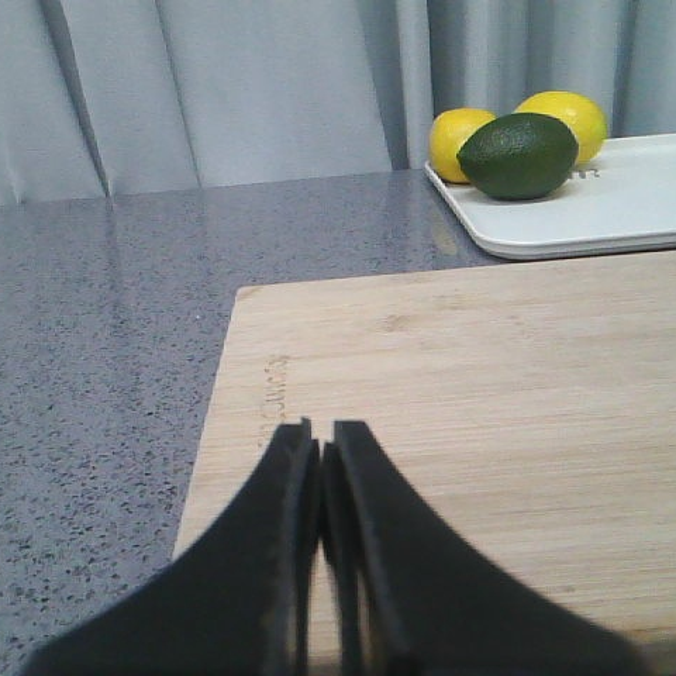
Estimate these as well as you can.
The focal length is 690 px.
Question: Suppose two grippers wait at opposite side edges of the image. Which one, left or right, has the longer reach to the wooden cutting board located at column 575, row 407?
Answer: left

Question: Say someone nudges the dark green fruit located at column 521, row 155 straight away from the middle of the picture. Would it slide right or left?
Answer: right

